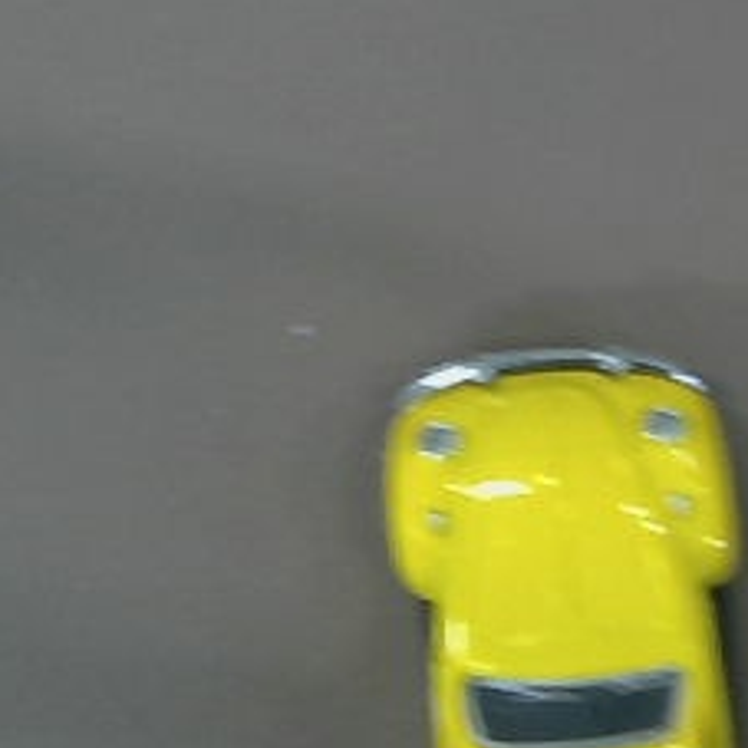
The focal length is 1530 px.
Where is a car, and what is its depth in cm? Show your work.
Location: (561, 518)
Edge pixels: (430, 689), (722, 672)
Span in the image = √((722 − 430)² + (689 − 672)²) = 292 px
True span ≈ 4.0 cm
Distance = focal length × true span ÷ span in the image = 1530 × 4.0 ÷ 292 = 21.0 cm
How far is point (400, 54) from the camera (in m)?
0.214
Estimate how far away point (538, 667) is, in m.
0.203
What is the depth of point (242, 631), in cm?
23.8
